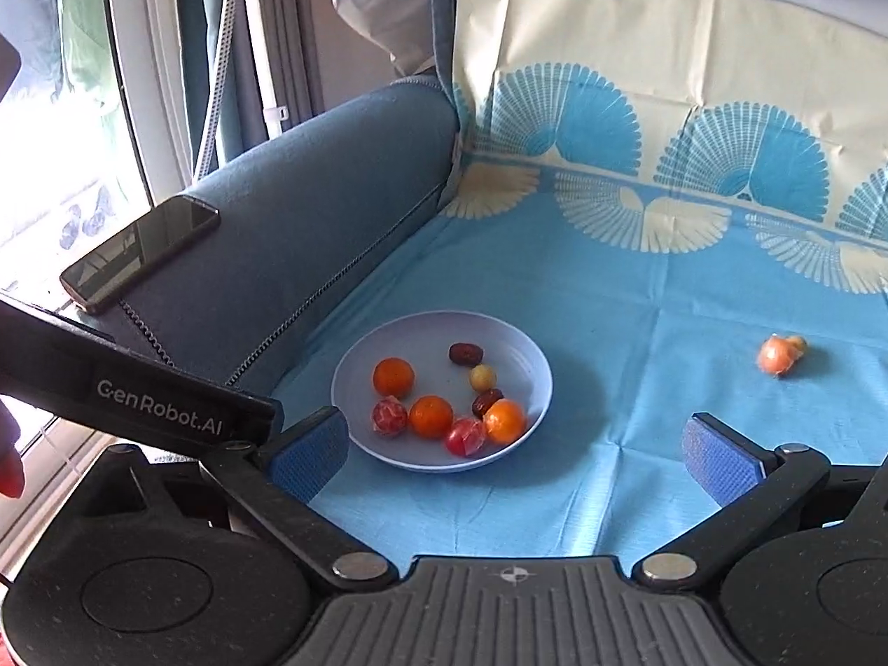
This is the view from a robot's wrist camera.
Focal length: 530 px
[request] If you sort the dark phone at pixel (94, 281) and the orange fruit at pixel (429, 417) by negative x ascending, which is at index 0, the orange fruit at pixel (429, 417) or the dark phone?
[reply] The orange fruit
[request] To wedge a folded napkin into the gap between the orange fruit at pixel (429, 417) and the dark phone, which side of the orange fruit at pixel (429, 417) should it go against, from the camera's view: left or right?
[reply] Left
